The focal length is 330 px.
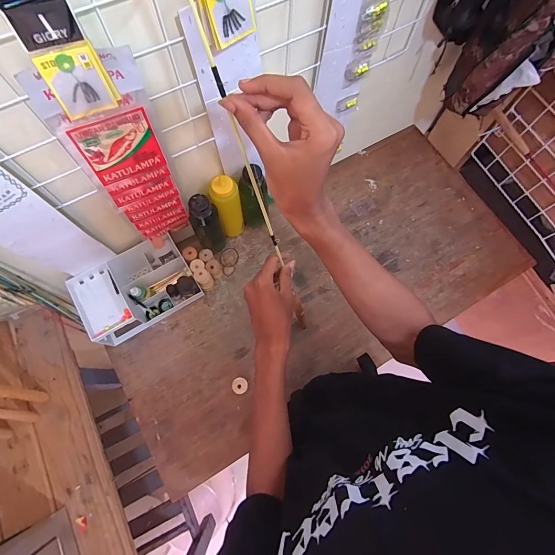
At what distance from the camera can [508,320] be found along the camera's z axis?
1039 mm

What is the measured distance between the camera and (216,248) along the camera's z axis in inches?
29.97

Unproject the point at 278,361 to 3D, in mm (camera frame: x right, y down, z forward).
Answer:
(2, 118, 462)

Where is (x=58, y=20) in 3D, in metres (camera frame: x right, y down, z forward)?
(-0.187, -0.220, 0.279)

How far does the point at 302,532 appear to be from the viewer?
30.0cm

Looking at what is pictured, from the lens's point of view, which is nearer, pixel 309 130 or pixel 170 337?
pixel 309 130

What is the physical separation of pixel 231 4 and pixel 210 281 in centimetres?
50.9

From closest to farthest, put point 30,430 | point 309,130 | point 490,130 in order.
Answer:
point 309,130 < point 30,430 < point 490,130

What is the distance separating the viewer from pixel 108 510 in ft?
1.839

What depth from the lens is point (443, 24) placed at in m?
0.582

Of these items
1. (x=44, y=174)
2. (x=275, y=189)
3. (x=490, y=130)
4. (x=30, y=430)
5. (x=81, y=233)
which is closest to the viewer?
(x=275, y=189)

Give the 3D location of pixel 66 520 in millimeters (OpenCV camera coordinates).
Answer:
(-355, 408, 549)

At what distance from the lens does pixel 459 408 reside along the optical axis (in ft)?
1.042

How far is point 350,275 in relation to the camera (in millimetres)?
370

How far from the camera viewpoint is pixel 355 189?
0.858 metres

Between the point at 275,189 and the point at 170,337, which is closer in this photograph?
the point at 275,189

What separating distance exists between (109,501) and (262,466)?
33.3cm

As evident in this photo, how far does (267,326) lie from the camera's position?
471mm

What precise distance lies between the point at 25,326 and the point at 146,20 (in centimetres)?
60.4

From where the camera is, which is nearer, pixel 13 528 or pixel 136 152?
pixel 136 152

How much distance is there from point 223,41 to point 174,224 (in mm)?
393

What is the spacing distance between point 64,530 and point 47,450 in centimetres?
13.2

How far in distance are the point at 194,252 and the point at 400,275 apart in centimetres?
49.3
